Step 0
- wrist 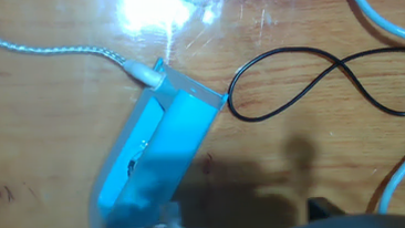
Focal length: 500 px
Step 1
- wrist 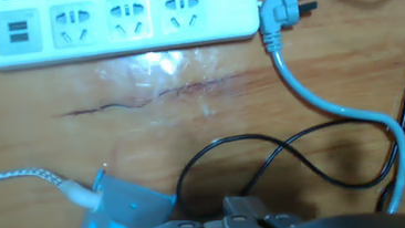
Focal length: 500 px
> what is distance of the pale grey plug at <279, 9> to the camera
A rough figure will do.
15 inches
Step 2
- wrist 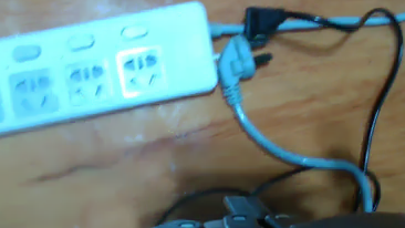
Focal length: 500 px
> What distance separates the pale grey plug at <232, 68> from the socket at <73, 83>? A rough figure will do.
5 inches
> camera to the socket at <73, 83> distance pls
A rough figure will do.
14 inches
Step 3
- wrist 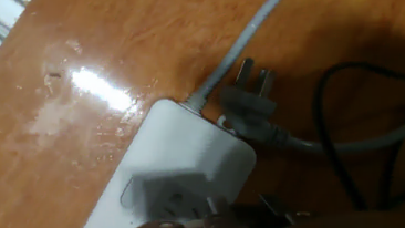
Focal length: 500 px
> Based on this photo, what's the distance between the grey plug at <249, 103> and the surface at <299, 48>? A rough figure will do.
2 inches
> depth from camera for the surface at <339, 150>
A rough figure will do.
13 inches
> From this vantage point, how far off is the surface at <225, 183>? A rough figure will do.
12 inches
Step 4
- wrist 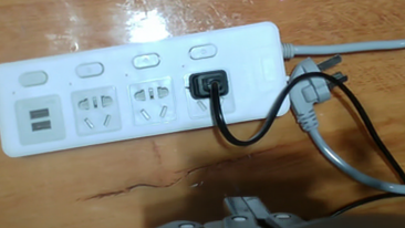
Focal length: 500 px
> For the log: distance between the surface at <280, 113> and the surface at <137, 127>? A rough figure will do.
4 inches
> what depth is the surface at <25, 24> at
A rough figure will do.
15 inches
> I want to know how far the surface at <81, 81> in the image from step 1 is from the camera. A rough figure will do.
16 inches
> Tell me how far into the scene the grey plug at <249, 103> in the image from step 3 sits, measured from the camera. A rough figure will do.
12 inches
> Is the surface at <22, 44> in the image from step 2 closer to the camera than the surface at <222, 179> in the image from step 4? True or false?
true
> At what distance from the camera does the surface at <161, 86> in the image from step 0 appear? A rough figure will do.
15 inches
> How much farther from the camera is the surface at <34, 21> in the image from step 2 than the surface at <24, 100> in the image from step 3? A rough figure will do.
3 inches
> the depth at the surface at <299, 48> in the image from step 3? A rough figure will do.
13 inches
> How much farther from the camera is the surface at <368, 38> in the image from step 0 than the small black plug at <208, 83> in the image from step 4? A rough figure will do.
3 inches
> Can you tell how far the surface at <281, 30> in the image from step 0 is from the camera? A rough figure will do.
17 inches
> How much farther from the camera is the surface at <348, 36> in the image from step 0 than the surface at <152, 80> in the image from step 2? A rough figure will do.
3 inches
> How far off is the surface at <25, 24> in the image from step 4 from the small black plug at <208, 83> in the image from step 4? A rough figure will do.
6 inches
